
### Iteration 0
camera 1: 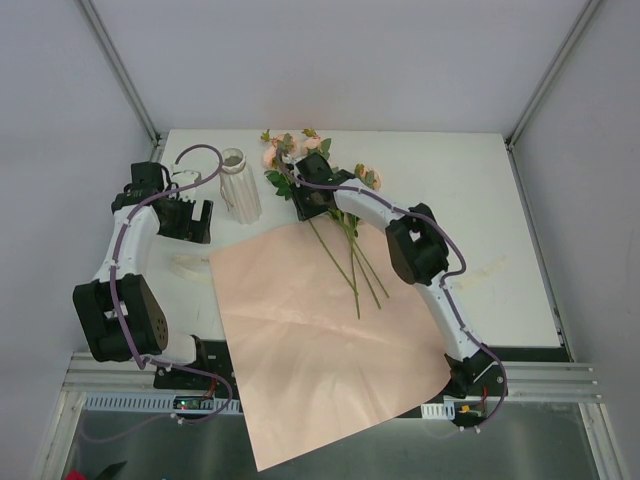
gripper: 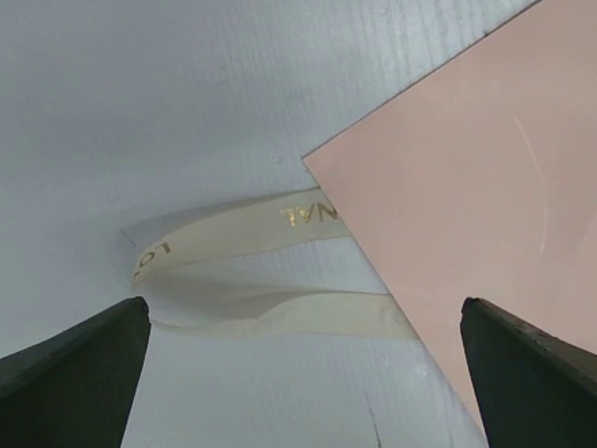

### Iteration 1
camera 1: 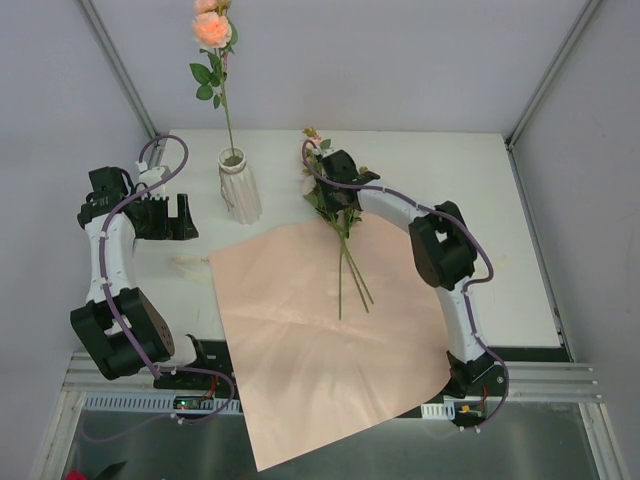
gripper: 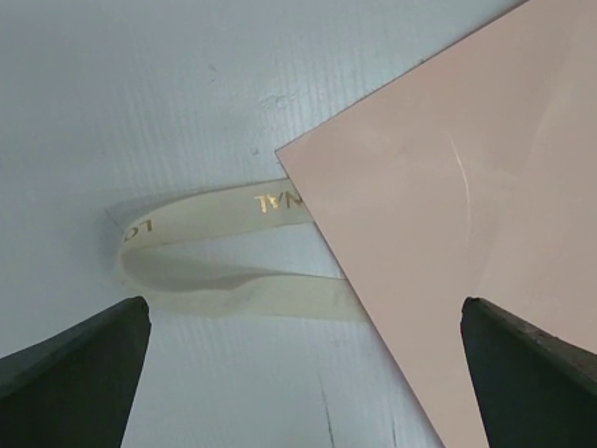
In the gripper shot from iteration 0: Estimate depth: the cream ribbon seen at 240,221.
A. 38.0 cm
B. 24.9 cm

B.

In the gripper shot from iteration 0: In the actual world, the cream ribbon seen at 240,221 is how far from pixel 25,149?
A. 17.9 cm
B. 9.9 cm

B.

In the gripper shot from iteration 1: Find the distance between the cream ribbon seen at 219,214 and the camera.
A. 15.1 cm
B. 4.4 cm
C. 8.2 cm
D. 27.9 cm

D.

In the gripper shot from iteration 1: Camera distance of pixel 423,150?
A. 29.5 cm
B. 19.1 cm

A.

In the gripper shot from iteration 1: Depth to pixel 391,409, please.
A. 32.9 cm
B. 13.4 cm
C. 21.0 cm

A.

